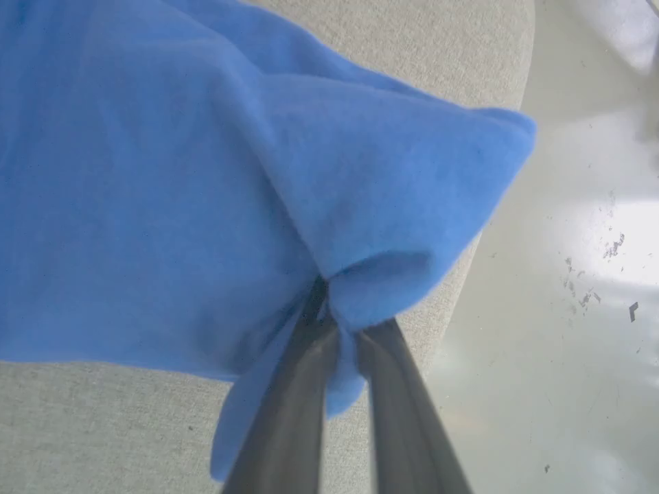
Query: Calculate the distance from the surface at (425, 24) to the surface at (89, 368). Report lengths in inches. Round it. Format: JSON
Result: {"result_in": 10}
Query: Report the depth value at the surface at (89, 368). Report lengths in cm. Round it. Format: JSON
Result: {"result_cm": 15}
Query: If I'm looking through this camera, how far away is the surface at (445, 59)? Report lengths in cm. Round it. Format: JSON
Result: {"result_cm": 21}
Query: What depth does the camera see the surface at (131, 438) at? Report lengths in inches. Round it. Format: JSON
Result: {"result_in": 6}
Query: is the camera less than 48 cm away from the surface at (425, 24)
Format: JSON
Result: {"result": true}
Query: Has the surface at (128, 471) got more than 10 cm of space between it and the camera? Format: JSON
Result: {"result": true}
